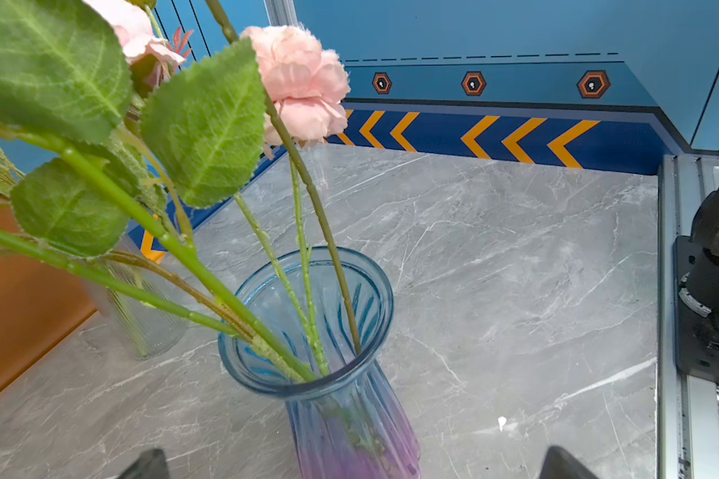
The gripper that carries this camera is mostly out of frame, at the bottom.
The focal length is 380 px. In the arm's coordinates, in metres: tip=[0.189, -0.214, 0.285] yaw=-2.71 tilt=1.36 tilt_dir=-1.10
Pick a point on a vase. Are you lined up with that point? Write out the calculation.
Vase: at (356, 444)
Where the gripper would land, going straight down: below the image
Offset right in the image: about -0.024 m
Offset up in the image: about 0.082 m
Image right, in the arm's axes = (cos(yaw), sin(yaw)) = (cos(-2.71), sin(-2.71)) = (-0.908, -0.418)
Image up, in the arm's axes = (-sin(yaw), cos(yaw)) = (0.418, -0.908)
Move = offset right * image right + offset up * image up = -0.024 * (-0.908, -0.418) + 0.082 * (0.418, -0.908) = (0.056, -0.064) m
New position = tip + move = (0.189, -0.214) + (0.056, -0.064) = (0.245, -0.278) m
Length of the move = sqrt(0.056^2 + (-0.064)^2) = 0.085 m
Lined up (within 0.02 m)? 0.085 >= 0.02, so no
